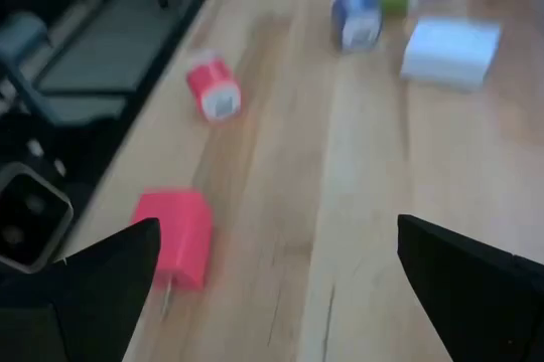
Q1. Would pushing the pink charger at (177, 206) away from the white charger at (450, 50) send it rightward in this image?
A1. no

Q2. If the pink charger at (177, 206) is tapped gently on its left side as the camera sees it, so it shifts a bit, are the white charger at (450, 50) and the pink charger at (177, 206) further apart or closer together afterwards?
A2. closer together

